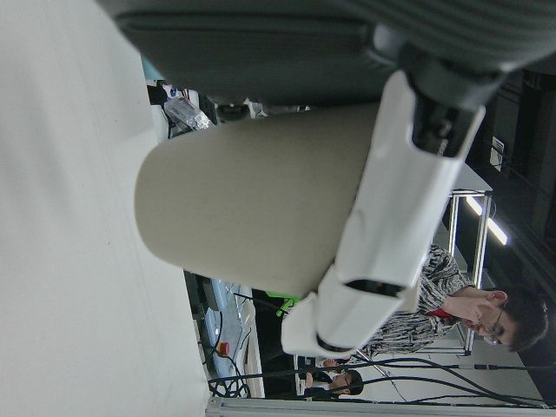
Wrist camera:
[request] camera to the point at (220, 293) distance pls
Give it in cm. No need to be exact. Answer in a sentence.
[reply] The depth is 73 centimetres.
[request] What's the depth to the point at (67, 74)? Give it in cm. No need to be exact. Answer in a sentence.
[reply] That's 36 centimetres.
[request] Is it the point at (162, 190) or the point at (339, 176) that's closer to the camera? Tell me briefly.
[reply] The point at (339, 176).
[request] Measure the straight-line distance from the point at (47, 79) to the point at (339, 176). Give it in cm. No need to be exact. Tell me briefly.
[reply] approx 33 centimetres
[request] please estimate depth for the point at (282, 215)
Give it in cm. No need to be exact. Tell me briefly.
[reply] Somewhere near 11 centimetres.
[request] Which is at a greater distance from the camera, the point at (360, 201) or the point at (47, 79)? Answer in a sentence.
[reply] The point at (47, 79), it's more distant.
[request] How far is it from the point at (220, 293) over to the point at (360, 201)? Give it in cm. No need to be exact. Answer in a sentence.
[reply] I'd say 68 centimetres.
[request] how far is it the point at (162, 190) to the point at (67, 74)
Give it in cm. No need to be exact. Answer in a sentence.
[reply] The distance is about 29 centimetres.
